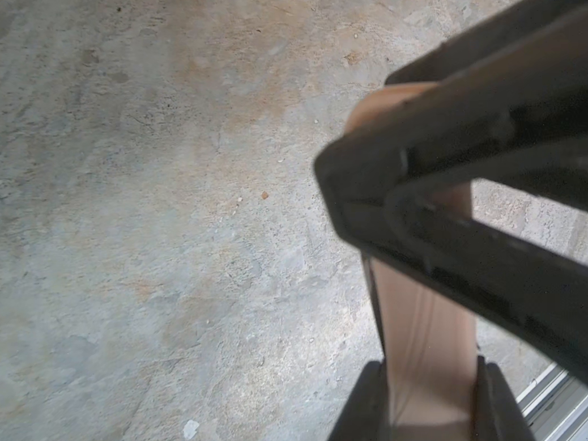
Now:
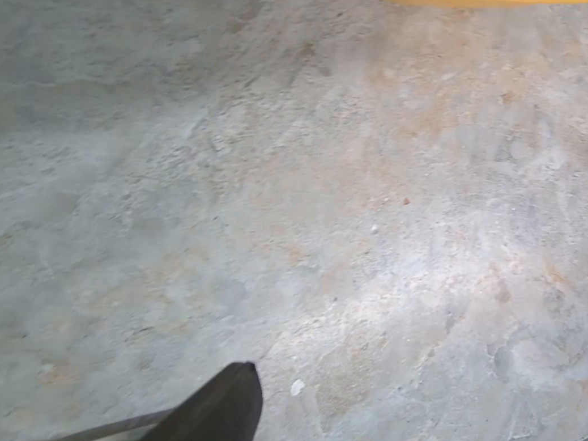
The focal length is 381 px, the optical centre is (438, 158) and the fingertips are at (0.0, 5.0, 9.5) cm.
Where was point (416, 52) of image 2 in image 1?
[228, 32]
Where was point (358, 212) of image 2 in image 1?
[209, 221]
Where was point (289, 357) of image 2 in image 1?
[170, 401]
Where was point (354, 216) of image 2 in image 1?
[206, 227]
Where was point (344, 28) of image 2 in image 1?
[130, 24]
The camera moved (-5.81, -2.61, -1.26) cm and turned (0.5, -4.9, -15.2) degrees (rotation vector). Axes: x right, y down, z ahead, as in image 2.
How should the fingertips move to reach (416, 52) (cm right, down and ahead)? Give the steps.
Same point in image 1: (228, 32)
Lens distortion: small
Without the rotation = (228, 32) rotated by (-0.5, 4.9, 15.2) degrees = (306, -4)
Disparity in x = 306 - 416 = -110 px
Pixels from centre = 306 - 438 = -132 px
Depth = (focal length * move right - pixels from centre * move ahead) / disparity = (381 * (-5.81) - (-132) * (-1.26)) / (-110) = (-2213.61 - 166.32) / (-110) = -2379.93 / (-110) = 21.6 cm
Right of the camera: about -1.3 cm
Down from the camera: about -5.6 cm
Offset = (right, down, depth) - fingertips = (-1.3, -5.6, 21.6) - (0.0, 5.0, 9.5) = (-1.3, -10.6, 12.1) cm
Would closing now pinch that exact spot? no
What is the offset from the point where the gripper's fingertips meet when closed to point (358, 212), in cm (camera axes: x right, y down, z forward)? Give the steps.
Same point in image 1: (209, 221)
Lens distortion: small
Without the rotation = (209, 221) rotated by (-0.5, 4.9, 15.2) degrees = (242, 166)
Disparity in x = 242 - 358 = -116 px
Pixels from centre = 242 - 438 = -196 px
Depth = (focal length * move right - pixels from centre * move ahead) / disparity = (381 * (-5.81) - (-196) * (-1.26)) / (-116) = (-2213.61 - 246.96) / (-116) = -2460.57 / (-116) = 21.2 cm
Right of the camera: about -4.5 cm
Down from the camera: about 2.8 cm
Offset = (right, down, depth) - fingertips = (-4.5, 2.8, 21.2) - (0.0, 5.0, 9.5) = (-4.5, -2.2, 11.7) cm
Would closing now pinch that exact spot? no
